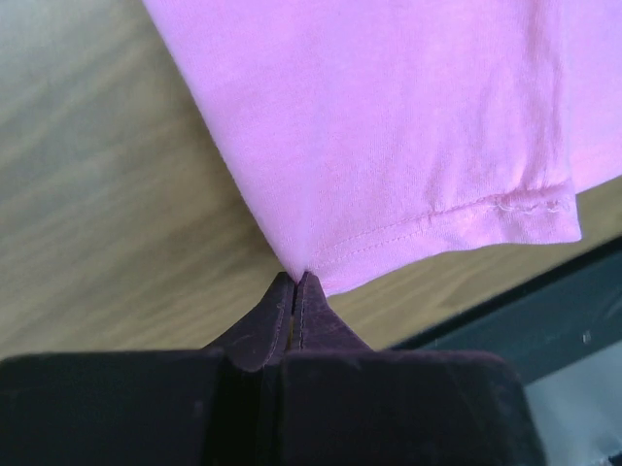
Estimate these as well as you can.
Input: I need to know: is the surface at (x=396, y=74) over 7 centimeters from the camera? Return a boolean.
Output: true
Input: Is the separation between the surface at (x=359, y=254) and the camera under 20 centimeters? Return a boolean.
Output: true
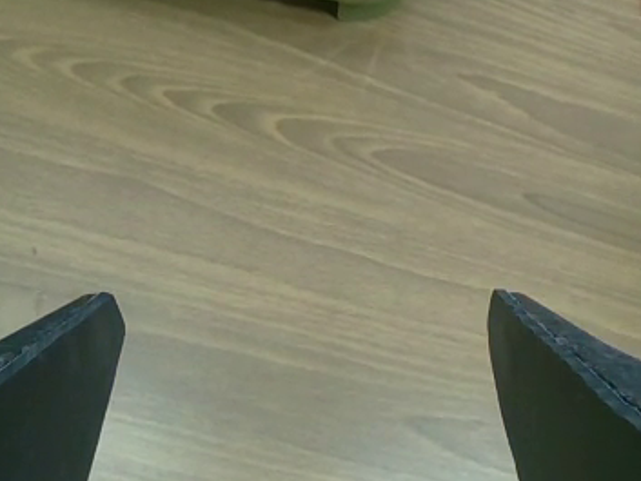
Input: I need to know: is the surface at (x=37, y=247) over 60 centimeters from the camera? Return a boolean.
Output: false
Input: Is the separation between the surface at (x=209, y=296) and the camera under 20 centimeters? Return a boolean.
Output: false
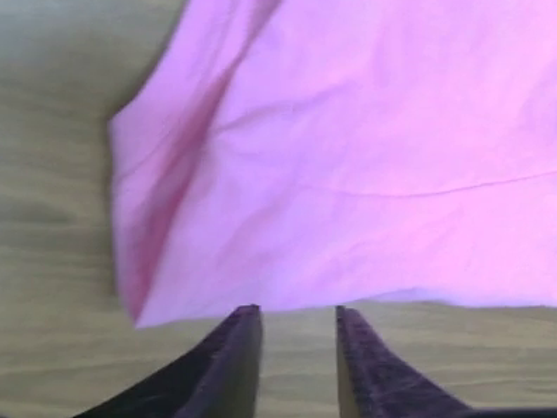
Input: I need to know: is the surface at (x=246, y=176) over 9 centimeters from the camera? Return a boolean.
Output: true
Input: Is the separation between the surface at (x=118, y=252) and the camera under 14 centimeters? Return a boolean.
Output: false
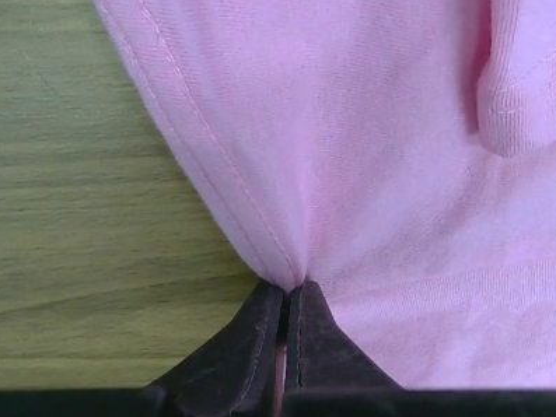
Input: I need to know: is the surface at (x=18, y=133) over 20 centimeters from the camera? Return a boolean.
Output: false
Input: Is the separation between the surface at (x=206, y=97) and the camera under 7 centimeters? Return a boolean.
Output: false
